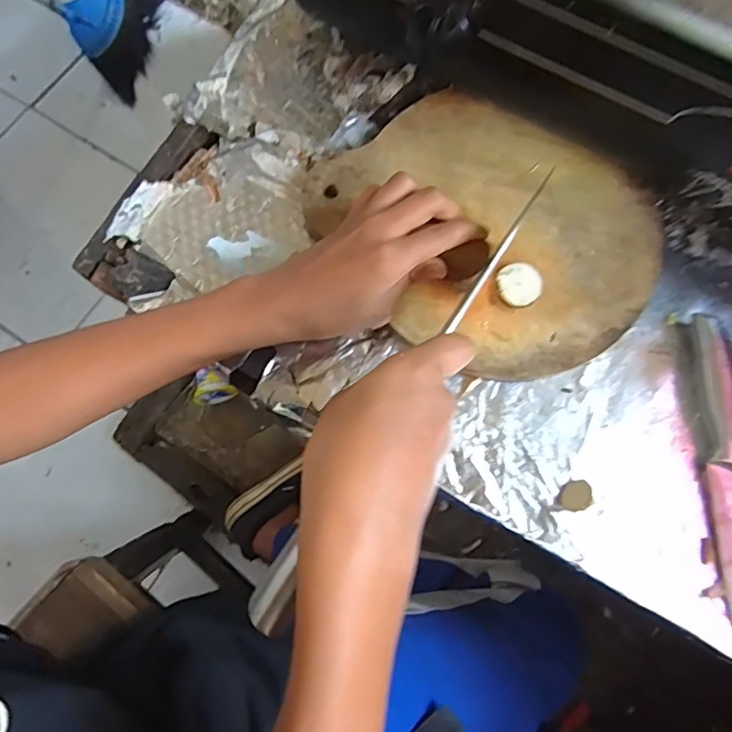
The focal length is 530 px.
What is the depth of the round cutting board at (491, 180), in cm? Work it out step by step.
Edge pixels: (315, 164), (631, 326)
True span ≈ 26.8 cm
Span in pixels = √((631 - 315)² + (326 - 164)²) = 355 px
Depth = focal length × true span / span in pixels = 530 × 26.8 / 355 = 40.0 cm
